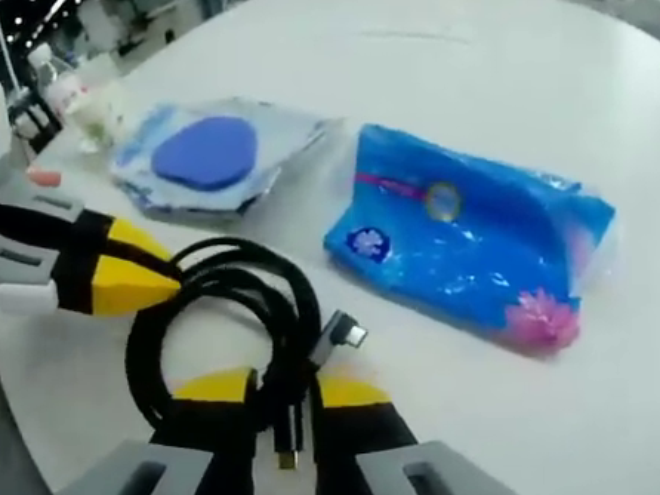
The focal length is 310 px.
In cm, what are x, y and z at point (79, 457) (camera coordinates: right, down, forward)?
(-13.6, 12.6, 10.6)

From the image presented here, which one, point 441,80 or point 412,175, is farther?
point 441,80

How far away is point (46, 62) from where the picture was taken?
0.22 m

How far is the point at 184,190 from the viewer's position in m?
0.21

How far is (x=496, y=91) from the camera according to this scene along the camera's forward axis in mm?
226

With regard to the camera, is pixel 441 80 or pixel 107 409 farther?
pixel 441 80

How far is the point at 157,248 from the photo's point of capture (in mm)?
158

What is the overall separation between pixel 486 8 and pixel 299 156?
51.2 centimetres

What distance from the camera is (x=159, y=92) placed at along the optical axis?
0.39 meters

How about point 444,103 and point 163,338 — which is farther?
point 444,103

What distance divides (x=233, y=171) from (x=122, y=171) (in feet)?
0.44

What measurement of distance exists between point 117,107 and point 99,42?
5400mm

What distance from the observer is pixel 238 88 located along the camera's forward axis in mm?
317

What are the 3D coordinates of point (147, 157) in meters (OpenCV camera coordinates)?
(-0.168, -0.084, 0.248)

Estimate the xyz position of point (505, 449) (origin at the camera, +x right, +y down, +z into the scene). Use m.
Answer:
(0.074, 0.080, 0.092)

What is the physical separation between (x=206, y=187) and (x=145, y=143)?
0.400 feet

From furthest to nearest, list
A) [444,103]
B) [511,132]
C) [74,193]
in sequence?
1. [74,193]
2. [444,103]
3. [511,132]

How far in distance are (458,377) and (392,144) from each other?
0.10 metres

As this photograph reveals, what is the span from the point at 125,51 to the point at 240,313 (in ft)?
18.51

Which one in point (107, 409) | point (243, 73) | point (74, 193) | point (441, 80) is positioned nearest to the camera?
point (107, 409)

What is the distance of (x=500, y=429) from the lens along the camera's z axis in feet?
0.32

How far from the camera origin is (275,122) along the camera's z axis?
0.23 m

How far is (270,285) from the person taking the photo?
0.15 m
